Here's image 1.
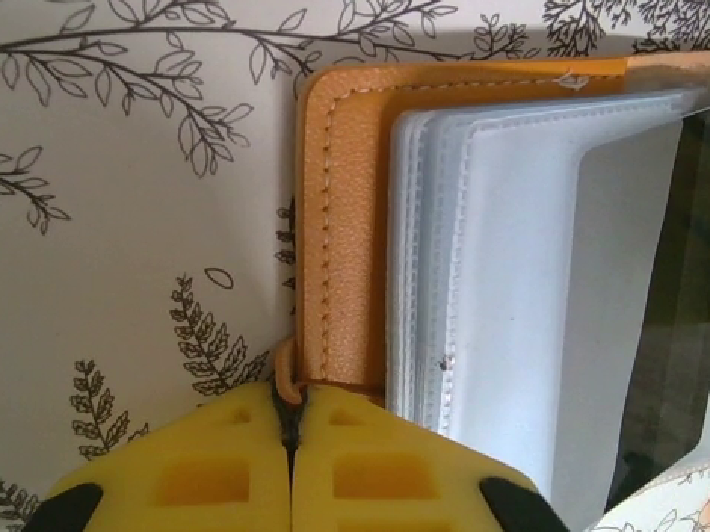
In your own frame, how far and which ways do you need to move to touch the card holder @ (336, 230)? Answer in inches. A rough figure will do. right: 0 inches / up: 1 inch / forward: 0 inches
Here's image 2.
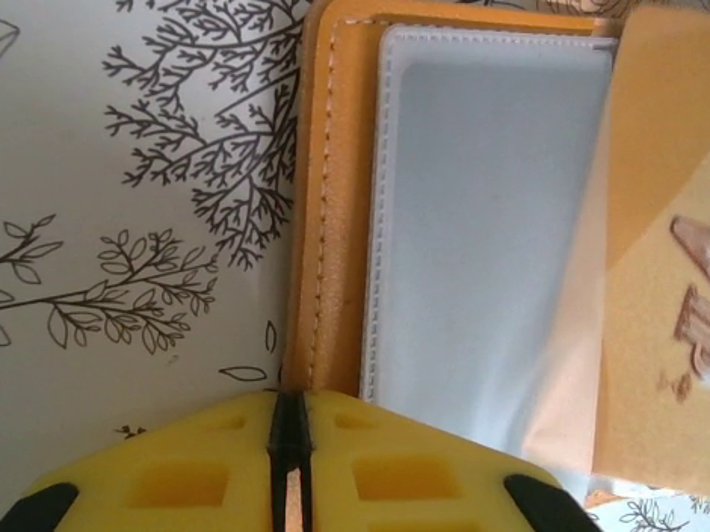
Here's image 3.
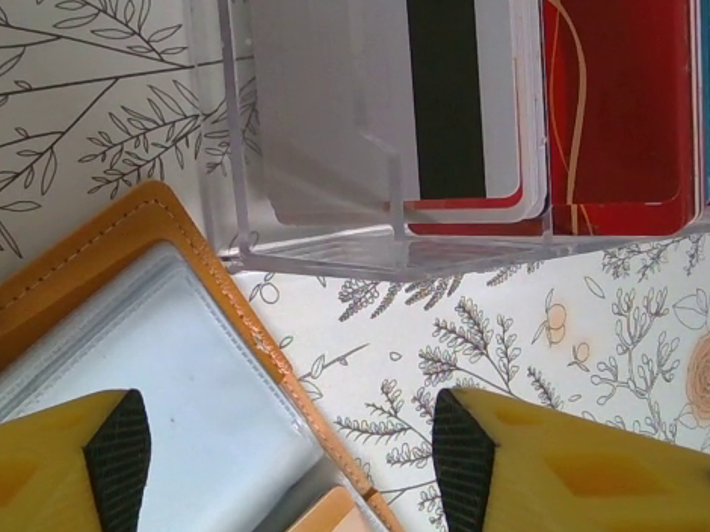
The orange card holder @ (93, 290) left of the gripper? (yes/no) yes
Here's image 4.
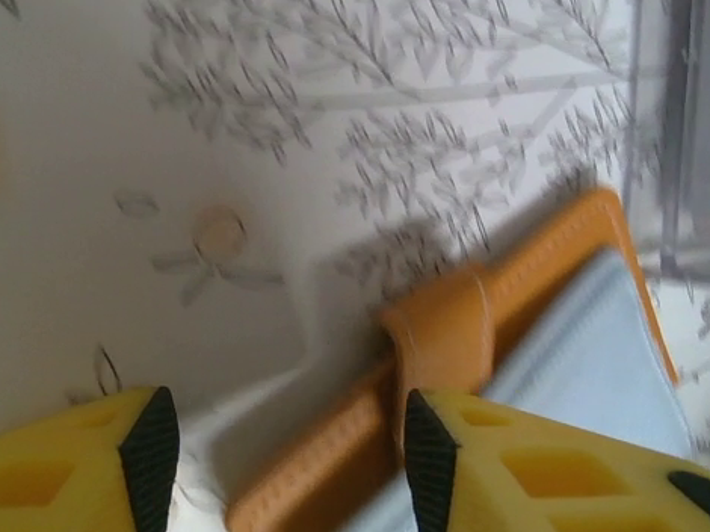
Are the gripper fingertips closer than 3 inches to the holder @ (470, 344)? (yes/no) yes
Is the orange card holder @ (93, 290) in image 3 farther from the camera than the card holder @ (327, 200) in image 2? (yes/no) yes
